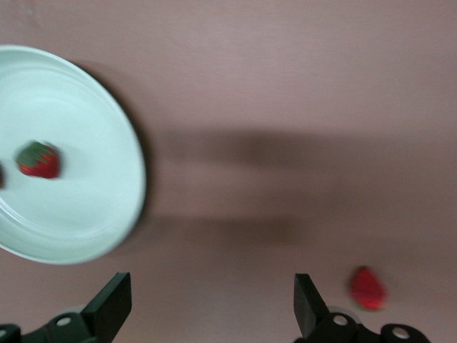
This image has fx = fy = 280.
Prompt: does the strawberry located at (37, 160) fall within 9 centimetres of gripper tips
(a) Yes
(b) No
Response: (b) No

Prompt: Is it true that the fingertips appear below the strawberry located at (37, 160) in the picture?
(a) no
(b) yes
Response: (b) yes

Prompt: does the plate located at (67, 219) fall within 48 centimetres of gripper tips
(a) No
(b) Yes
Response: (b) Yes

